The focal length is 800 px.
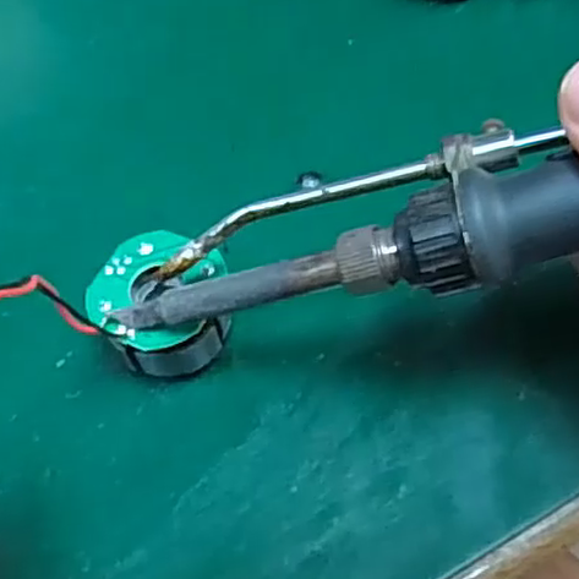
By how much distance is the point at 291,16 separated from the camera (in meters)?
0.265

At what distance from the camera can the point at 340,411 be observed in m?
0.188

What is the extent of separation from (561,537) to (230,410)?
79 millimetres

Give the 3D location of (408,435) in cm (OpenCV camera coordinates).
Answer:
(2.7, 3.3, 18.2)

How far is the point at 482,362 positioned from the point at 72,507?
99 mm

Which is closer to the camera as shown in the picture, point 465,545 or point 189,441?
point 465,545

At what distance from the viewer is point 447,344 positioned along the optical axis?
0.631 feet

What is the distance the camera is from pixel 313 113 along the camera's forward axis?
0.243m

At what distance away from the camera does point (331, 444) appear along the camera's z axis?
183mm

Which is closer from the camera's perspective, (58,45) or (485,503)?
(485,503)

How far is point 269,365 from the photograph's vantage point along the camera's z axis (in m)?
0.197

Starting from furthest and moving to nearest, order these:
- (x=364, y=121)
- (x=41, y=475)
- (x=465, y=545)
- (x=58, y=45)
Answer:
(x=58, y=45), (x=364, y=121), (x=41, y=475), (x=465, y=545)

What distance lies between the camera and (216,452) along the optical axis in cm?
18.6

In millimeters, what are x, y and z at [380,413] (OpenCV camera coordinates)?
(21, 29, 186)

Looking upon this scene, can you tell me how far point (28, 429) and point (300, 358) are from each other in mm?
66

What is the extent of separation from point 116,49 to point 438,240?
16.5cm

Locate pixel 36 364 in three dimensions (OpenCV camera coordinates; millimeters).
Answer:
(-62, 18, 202)

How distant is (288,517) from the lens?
175mm

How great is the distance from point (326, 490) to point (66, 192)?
0.378ft

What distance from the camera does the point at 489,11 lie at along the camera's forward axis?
254 mm

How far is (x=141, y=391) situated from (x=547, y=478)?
0.096 m

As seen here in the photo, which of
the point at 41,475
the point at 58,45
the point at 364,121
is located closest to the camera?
the point at 41,475
